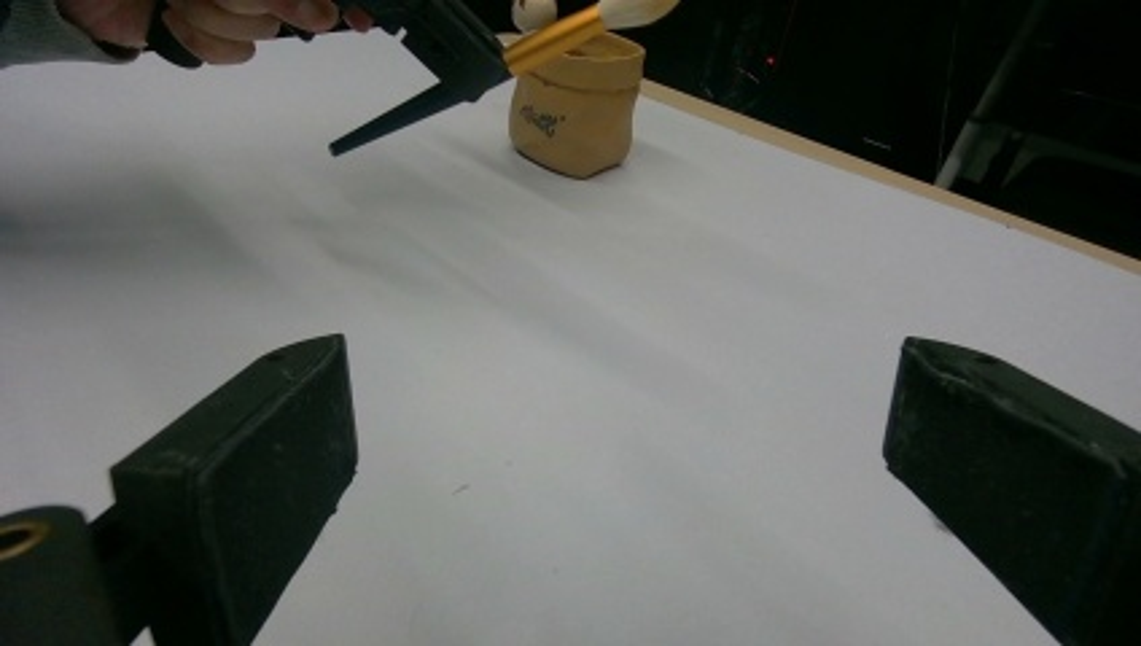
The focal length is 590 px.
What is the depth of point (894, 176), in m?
0.49
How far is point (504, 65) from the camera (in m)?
0.26
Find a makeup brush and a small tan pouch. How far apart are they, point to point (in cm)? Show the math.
Makeup brush: pixel (536, 41), depth ≈ 25.3 cm
Small tan pouch: pixel (571, 100), depth ≈ 35.5 cm
Offset across the image ≈ 2.0 cm
Depth offset = 35.5 - 25.3 = 10.2 cm
Distance = √(offset across the image² + depth offset²) = √(2.0² + 10.2²) = 10.4 cm
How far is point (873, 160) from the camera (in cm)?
169.2
